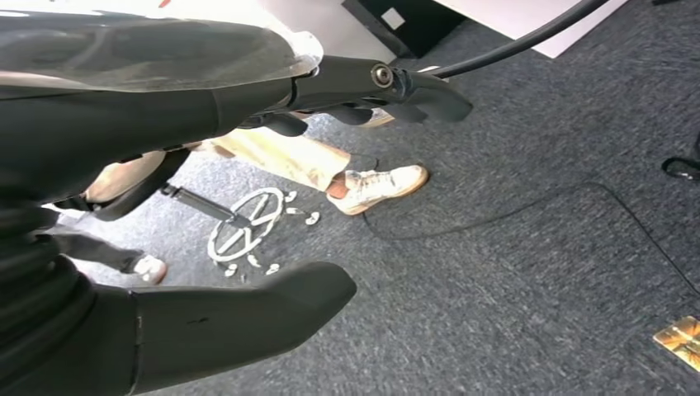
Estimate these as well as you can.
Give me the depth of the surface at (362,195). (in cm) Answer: Approximately 103.6 centimeters.
